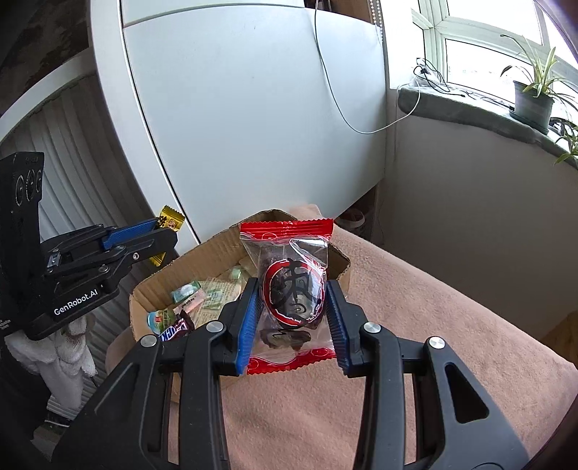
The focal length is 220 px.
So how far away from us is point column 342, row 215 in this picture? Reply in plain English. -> The image puts point column 342, row 215 at a depth of 772 mm.
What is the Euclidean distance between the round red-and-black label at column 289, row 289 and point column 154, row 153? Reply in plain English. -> A straight line from the round red-and-black label at column 289, row 289 to point column 154, row 153 would be 243 mm long.
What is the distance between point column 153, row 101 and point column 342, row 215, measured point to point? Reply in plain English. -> From point column 153, row 101 to point column 342, row 215 it is 678 mm.
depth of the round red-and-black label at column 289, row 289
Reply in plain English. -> The range from the camera to the round red-and-black label at column 289, row 289 is 103 mm.
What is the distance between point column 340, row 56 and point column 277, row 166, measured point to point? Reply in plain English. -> The distance of point column 340, row 56 from point column 277, row 166 is about 288 mm.
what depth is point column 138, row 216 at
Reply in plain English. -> The camera depth at point column 138, row 216 is 357 mm.
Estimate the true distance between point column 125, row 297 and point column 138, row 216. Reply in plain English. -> Point column 125, row 297 and point column 138, row 216 are 201 mm apart.
